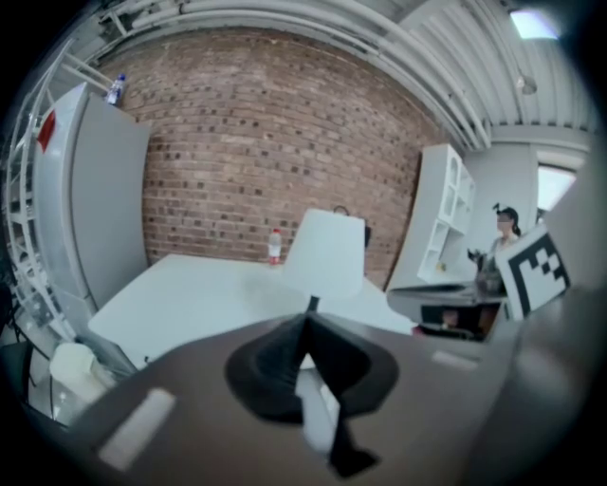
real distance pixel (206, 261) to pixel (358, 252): 737 mm
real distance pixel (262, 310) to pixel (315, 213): 381 mm
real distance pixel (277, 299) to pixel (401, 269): 1170 mm
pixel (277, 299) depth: 531 mm
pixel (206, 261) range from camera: 665 mm
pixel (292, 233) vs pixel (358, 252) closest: pixel (358, 252)
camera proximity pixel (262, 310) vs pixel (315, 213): pixel (315, 213)
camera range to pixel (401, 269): 1149 mm
